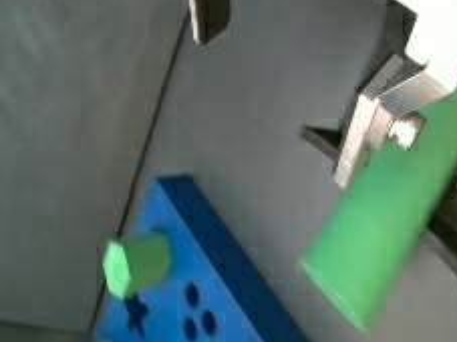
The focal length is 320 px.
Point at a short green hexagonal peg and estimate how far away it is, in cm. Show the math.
Pixel: (133, 264)
Endpoints: (106, 273), (170, 257)
Apparent size = sqrt((170 - 106)^2 + (273 - 257)^2) = 66 px
Real size: about 6.1 cm
Distance = focal length * real size / apparent size = 320 * 6.1 / 66 = 29.6 cm
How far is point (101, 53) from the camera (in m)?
0.366
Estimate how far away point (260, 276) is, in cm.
32.1
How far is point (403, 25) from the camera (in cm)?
23.2
